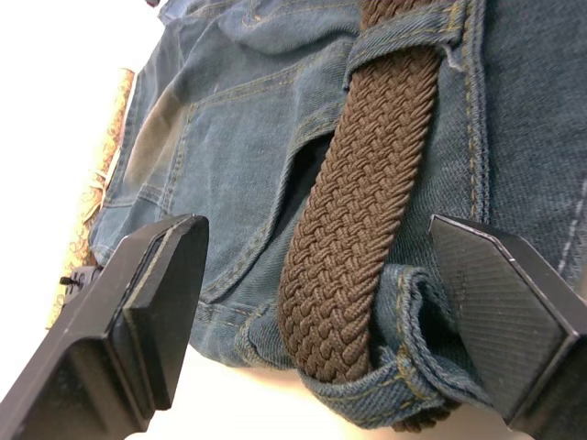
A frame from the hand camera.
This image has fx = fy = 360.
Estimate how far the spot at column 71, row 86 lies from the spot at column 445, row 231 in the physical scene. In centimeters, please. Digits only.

67.2

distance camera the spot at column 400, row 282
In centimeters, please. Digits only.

9.3

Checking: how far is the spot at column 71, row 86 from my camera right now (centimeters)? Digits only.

58.3

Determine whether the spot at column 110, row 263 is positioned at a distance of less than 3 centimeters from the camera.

no

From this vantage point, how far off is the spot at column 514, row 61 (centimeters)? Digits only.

10.2

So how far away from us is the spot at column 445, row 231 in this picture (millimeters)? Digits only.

88

